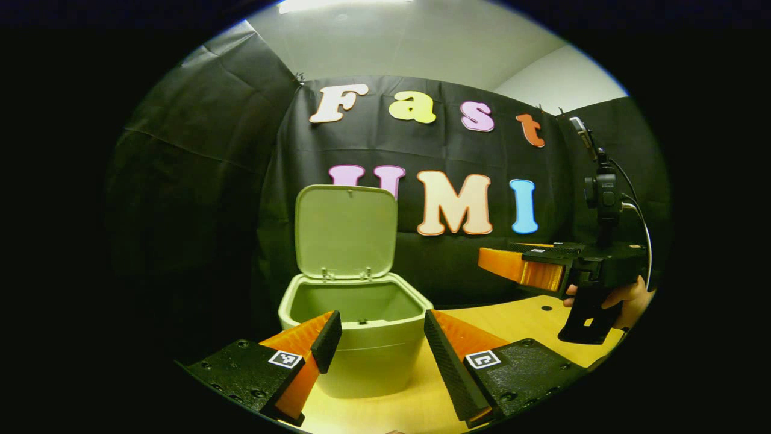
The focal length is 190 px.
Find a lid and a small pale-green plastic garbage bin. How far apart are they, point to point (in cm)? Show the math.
Lid: pixel (344, 213), depth ~ 33.9 cm
Small pale-green plastic garbage bin: pixel (346, 284), depth ~ 34.4 cm
Offset across the image ~ 15.6 cm
Depth offset = 34.4 - 33.9 = 0.5 cm
Straight-line distance = sqrt(offset across the image**2 + depth offset**2) = sqrt(15.6**2 + 0.5**2) = 15.6 cm
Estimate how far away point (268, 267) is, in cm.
78.4
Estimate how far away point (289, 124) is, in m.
0.77
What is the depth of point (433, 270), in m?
0.76
